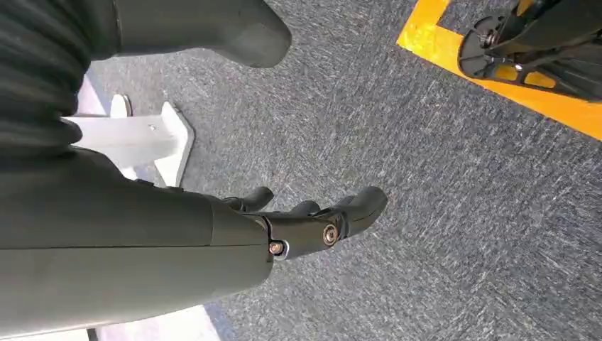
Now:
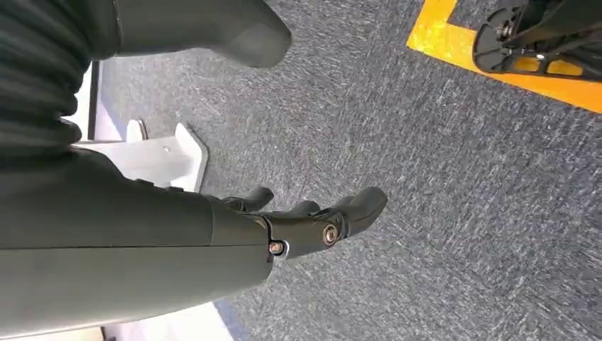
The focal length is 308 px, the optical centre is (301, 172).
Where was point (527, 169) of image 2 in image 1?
[498, 172]
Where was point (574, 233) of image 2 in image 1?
[534, 235]
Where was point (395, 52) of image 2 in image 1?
[385, 49]
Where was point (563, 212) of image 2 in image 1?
[526, 215]
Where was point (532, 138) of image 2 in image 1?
[505, 144]
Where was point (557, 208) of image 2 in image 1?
[521, 211]
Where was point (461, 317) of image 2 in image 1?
[426, 307]
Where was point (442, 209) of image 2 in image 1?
[418, 205]
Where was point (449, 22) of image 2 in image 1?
[438, 24]
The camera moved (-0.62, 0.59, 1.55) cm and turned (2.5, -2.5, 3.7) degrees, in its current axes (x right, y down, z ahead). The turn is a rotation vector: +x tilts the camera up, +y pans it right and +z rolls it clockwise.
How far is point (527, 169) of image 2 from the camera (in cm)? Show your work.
In image 1: (498, 172)
Lens distortion: small
Without the rotation = (498, 172) rotated by (-2.5, 2.5, -3.7) degrees = (518, 172)
Shift in x = 518 − 527 = -9 px, too small to triangulate
Estimated depth ≈ 55.5 cm
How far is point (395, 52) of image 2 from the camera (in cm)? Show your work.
In image 1: (385, 49)
Lens distortion: small
Without the rotation = (385, 49) rotated by (-2.5, 2.5, -3.7) degrees = (390, 57)
Shift in x = 390 − 395 = -5 px, too small to triangulate
Estimated depth ≈ 71.1 cm
